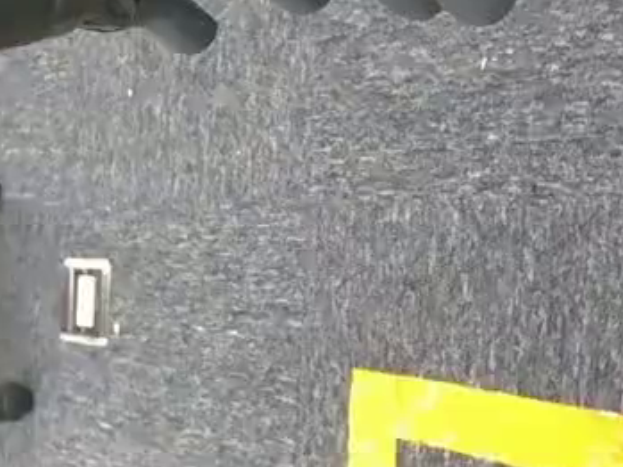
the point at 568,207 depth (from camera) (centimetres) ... 58
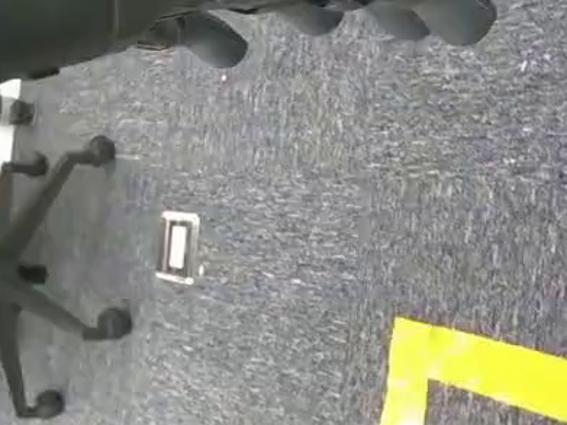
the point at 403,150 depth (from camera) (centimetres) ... 70
